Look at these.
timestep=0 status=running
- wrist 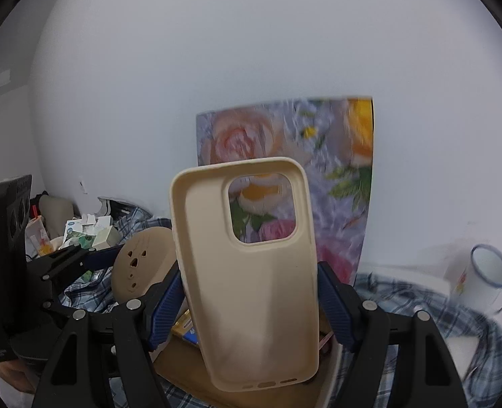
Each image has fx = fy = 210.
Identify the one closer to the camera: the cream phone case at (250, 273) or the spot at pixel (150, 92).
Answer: That would be the cream phone case at (250, 273).
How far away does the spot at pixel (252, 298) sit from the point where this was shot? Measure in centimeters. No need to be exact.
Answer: Roughly 10 cm.
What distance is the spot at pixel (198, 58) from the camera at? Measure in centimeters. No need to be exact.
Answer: It's 31 cm away.
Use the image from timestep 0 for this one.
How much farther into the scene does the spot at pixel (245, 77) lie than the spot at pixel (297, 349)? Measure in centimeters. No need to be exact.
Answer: The spot at pixel (245, 77) is 19 cm farther back.
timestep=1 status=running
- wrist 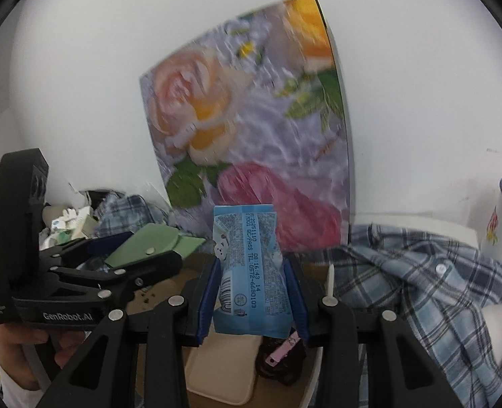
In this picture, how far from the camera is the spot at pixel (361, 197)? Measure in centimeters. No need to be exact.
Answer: 26 cm or so.
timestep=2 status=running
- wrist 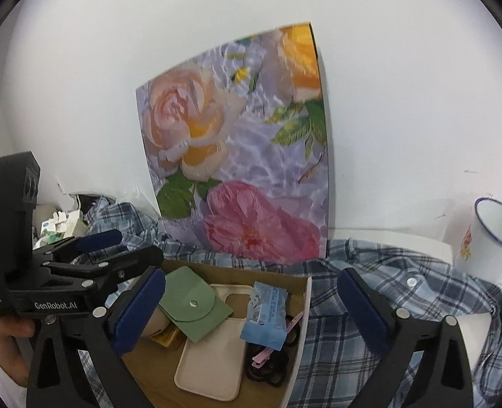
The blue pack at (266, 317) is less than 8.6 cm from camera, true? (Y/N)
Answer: N
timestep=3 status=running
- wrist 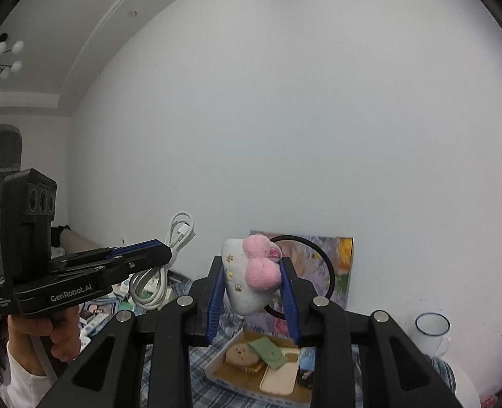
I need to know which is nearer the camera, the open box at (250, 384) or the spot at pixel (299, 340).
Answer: That's the spot at pixel (299, 340).
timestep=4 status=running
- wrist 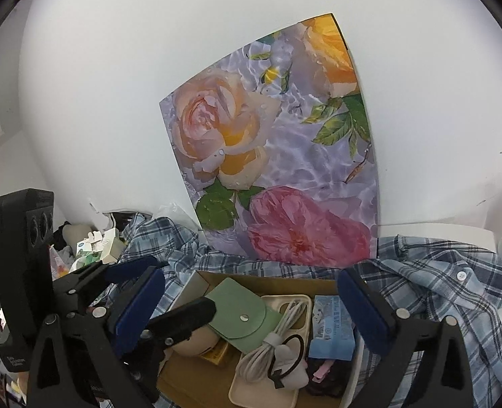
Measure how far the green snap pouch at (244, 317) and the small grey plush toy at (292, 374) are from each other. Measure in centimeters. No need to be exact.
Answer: My estimate is 9 cm.
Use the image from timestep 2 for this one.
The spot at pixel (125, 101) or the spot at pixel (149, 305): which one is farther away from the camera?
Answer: Farther: the spot at pixel (125, 101)
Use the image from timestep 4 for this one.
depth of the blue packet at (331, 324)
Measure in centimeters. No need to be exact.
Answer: 15 cm.
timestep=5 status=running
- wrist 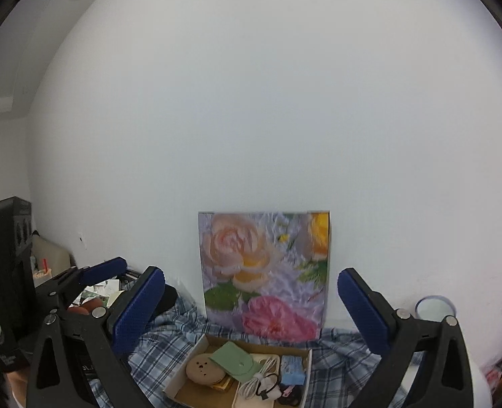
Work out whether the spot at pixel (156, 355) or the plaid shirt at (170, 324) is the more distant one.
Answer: the plaid shirt at (170, 324)
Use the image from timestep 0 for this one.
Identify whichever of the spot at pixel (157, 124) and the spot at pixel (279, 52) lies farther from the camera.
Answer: The spot at pixel (157, 124) is the more distant one.
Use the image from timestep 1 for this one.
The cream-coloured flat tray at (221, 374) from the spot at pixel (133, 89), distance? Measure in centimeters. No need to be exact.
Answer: approx 45 cm
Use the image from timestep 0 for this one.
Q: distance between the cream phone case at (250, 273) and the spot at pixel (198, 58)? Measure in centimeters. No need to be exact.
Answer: My estimate is 38 cm.
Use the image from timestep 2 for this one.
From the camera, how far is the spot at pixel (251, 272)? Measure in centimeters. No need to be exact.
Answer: It's 23 cm away.
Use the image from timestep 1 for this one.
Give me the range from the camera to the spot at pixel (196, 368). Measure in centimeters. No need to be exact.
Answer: Close to 15 cm.
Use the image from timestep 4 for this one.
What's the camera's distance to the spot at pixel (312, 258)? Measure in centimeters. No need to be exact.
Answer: About 26 cm from the camera.
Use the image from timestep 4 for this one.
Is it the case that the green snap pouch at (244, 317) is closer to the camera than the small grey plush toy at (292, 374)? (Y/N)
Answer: N
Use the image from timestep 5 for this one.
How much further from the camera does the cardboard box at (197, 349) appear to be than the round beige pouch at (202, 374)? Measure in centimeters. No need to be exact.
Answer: That's about 7 cm.
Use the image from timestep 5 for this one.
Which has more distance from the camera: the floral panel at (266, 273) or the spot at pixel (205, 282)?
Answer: I think the spot at pixel (205, 282).
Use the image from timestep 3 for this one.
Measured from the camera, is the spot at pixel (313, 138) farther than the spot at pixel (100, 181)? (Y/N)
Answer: N
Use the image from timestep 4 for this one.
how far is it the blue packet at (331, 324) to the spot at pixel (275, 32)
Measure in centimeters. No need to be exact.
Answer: It's about 29 cm.
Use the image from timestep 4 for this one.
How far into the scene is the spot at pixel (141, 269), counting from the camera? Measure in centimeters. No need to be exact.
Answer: The camera is 18 cm from the spot at pixel (141, 269).
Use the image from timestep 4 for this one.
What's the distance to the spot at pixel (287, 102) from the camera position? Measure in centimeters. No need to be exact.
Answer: Close to 19 cm.
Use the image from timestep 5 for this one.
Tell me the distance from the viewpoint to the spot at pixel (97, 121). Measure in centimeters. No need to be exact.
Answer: I'd say 59 cm.
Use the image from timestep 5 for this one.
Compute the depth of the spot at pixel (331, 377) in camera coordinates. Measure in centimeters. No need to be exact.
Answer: The depth is 27 cm.
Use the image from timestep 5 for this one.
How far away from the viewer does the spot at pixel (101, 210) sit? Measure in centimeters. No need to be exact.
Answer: That's 67 cm.
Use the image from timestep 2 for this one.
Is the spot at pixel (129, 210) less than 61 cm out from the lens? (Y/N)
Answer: Y
